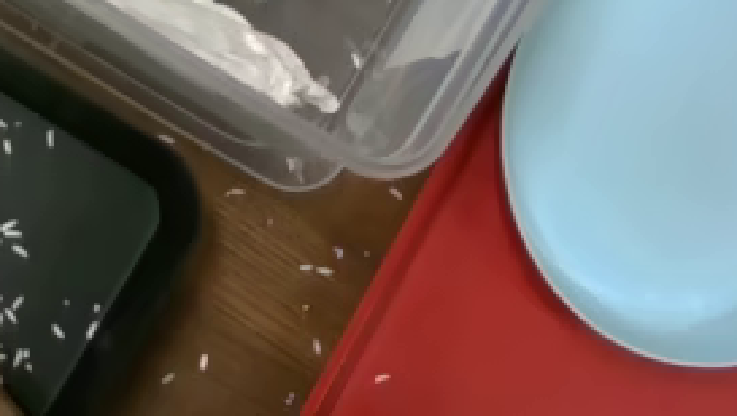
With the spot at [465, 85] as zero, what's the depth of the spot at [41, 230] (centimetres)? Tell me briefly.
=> The range offset of the spot at [41, 230] beyond the spot at [465, 85] is 5.2 cm.
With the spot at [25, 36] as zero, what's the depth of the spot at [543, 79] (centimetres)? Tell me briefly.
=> The range offset of the spot at [543, 79] beyond the spot at [25, 36] is 5.6 cm.
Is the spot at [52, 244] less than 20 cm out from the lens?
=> No.
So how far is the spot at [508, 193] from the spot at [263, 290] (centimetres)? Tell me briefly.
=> A string stretched from the spot at [508, 193] to the spot at [263, 290] would measure 10.0 cm.
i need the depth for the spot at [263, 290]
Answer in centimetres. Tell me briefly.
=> The z-distance from the camera to the spot at [263, 290] is 33.6 cm.
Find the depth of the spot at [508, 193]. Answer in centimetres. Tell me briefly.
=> From the viewpoint of this photo, the spot at [508, 193] is 34.7 cm away.
